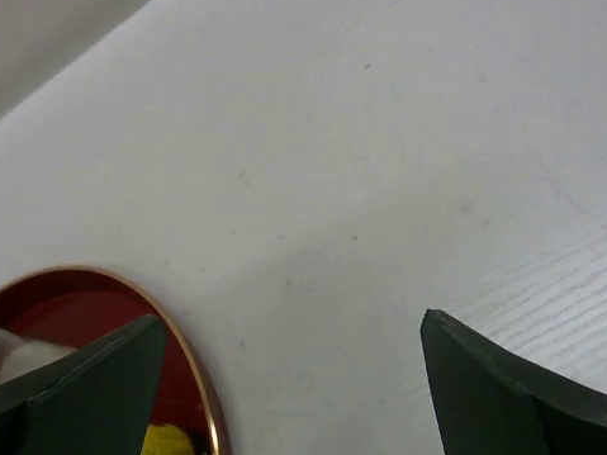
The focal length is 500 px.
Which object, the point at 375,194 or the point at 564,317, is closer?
the point at 564,317

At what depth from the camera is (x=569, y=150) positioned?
24.6 centimetres

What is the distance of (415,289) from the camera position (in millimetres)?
250

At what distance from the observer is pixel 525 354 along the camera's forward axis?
0.217 metres

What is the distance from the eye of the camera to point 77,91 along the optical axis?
454mm

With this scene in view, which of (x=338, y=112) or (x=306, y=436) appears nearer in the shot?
(x=306, y=436)

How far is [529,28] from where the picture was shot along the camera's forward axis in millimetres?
283

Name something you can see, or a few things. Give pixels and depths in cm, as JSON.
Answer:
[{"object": "tray", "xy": [199, 382], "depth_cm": 25.0}]

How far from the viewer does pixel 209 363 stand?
283mm

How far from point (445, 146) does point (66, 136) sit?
32.5 cm

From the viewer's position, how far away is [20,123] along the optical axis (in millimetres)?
475

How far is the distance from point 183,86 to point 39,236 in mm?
163

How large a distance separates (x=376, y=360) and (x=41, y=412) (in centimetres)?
18.4

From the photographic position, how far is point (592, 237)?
22.4cm

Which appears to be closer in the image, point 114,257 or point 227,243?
point 227,243

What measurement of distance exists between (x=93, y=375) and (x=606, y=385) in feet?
0.650

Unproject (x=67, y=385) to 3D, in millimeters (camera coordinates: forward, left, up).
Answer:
(91, 44, -30)

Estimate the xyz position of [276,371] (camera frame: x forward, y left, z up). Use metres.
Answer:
(0.263, 0.014, -0.078)
